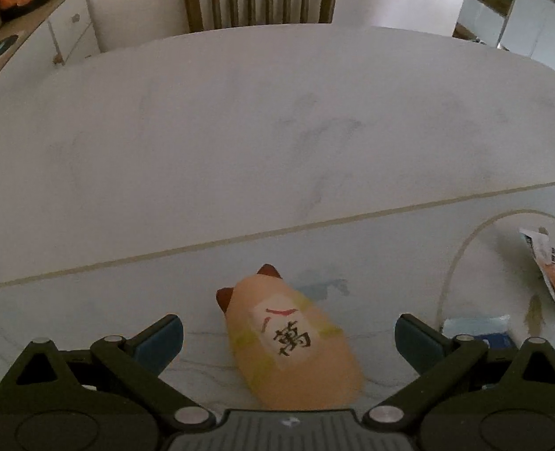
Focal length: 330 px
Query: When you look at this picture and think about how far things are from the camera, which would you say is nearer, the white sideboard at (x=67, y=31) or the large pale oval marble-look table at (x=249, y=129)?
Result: The large pale oval marble-look table.
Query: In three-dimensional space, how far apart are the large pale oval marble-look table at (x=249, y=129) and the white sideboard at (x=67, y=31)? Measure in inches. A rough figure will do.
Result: ~28in.
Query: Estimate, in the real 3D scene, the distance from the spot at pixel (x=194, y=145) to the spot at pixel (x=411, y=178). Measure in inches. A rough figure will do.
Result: ~7in.
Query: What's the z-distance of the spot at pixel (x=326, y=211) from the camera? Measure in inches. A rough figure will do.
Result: ~8in.
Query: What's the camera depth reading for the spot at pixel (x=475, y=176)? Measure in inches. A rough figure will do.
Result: ~9in.
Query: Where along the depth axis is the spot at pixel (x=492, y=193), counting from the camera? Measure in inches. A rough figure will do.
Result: ~9in.
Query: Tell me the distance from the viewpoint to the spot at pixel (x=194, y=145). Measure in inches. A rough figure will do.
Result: ~10in.
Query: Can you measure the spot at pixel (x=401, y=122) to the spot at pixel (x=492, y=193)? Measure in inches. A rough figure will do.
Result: ~4in.
